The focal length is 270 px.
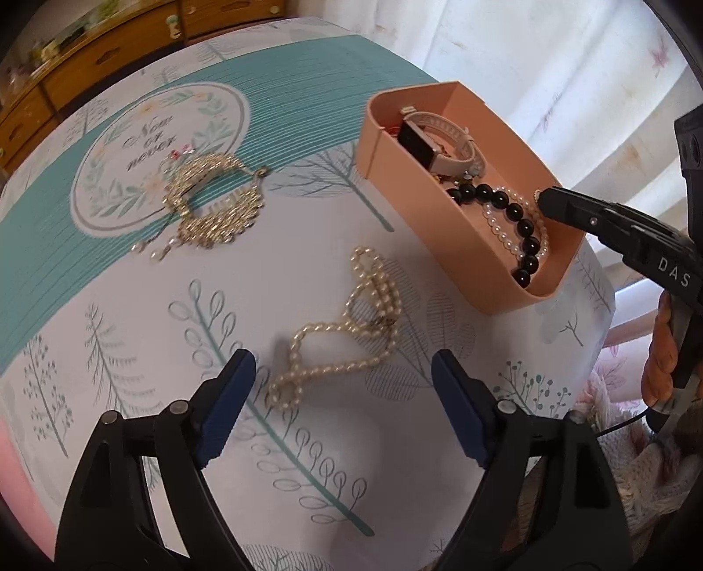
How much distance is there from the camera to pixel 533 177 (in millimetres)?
182

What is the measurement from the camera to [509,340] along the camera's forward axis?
6.32 inches

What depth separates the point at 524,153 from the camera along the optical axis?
0.18 metres

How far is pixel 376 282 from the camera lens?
0.16 metres

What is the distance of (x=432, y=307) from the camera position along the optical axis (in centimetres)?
16.1

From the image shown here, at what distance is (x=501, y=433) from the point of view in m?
0.06

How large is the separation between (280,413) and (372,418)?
0.167 feet

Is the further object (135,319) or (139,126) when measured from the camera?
(139,126)

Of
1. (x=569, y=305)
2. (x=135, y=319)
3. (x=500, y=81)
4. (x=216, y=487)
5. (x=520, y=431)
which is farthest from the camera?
(x=500, y=81)

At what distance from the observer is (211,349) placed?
135 millimetres

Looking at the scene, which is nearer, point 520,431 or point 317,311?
point 520,431

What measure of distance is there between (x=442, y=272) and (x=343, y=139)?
13.0 cm

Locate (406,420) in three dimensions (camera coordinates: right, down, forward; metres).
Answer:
(0.035, 0.082, 0.136)

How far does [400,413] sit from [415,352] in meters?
0.04

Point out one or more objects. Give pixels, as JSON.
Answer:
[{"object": "thin black cable", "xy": [623, 424]}]

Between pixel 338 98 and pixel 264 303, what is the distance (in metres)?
0.21

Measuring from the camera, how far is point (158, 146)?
18.0 centimetres

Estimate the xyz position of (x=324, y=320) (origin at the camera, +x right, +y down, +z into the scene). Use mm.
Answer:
(-11, 25, 150)
